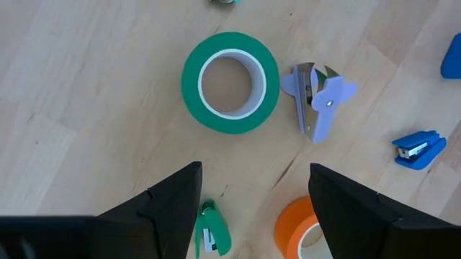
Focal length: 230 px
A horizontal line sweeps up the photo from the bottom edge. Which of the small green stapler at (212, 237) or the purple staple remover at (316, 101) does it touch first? the small green stapler
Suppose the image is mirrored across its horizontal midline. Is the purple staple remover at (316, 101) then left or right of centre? right
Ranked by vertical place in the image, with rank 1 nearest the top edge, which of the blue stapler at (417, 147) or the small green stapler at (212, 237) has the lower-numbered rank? the blue stapler
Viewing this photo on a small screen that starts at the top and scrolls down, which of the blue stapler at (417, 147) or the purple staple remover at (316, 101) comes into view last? the blue stapler
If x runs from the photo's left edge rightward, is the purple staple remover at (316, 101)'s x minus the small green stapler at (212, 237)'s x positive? yes
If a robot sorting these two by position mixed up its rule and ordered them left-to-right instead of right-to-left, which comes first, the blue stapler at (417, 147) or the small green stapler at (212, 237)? the small green stapler
